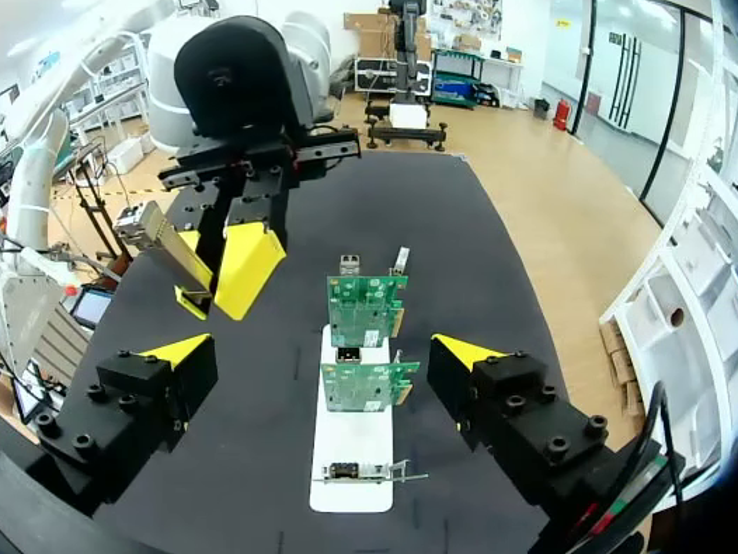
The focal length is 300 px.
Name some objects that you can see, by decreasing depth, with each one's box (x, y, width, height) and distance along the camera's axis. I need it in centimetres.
1. cardboard box: [453, 34, 28, 18], 322.2 cm
2. red fire extinguisher: [553, 100, 18, 30], 294.9 cm
3. cardboard box: [359, 31, 73, 29], 279.3 cm
4. cardboard box: [344, 13, 83, 21], 272.0 cm
5. white storage bin: [108, 139, 35, 35], 237.5 cm
6. green circuit board: [327, 276, 81, 72], 26.4 cm
7. small silver metal part: [340, 255, 21, 21], 22.8 cm
8. green circuit board: [321, 362, 99, 50], 20.6 cm

